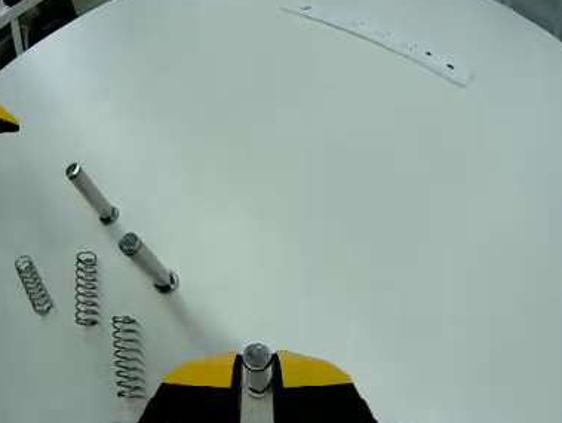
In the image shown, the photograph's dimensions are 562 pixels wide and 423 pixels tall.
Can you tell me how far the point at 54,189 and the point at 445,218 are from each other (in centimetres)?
34.1

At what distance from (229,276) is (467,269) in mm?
167

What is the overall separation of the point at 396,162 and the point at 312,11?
320 millimetres

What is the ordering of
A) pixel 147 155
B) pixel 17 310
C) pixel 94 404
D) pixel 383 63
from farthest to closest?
1. pixel 383 63
2. pixel 147 155
3. pixel 17 310
4. pixel 94 404

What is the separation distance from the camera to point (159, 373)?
161 mm

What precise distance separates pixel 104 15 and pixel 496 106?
2.366ft

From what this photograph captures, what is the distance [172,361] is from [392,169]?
0.212m

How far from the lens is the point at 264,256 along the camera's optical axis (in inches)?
8.02

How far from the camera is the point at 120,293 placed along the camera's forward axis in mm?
189

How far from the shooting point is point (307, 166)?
24.3 cm

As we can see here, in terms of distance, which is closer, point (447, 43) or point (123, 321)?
point (123, 321)

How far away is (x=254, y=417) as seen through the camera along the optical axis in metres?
0.149

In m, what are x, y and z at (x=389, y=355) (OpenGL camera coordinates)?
(0.066, -0.086, -0.166)

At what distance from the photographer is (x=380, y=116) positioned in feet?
0.900

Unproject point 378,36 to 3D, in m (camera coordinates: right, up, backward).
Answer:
(0.138, 0.238, -0.366)

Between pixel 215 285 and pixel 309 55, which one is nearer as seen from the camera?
pixel 215 285

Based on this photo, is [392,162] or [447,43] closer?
[392,162]

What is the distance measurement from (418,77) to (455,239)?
20.6cm

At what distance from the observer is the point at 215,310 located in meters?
0.184

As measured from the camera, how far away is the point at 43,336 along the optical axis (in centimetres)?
16.7

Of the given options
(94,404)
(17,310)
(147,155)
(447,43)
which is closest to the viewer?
(94,404)

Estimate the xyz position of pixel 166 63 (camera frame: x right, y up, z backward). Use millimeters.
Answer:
(-141, 187, -341)

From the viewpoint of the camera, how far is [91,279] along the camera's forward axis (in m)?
0.193
